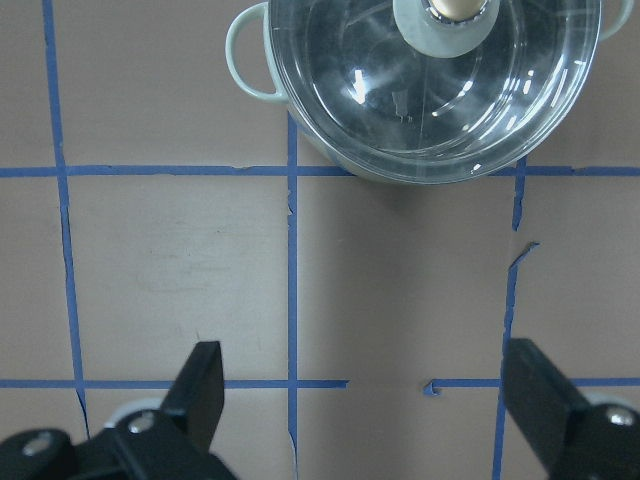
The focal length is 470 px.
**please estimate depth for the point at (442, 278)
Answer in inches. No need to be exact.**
20 in

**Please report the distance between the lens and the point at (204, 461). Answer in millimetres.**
80 mm

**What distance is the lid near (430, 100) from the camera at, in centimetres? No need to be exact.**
43 cm

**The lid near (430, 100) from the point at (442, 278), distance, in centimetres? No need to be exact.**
19 cm

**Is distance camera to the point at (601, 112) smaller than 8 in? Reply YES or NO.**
NO

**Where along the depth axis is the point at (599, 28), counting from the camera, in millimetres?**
337 mm

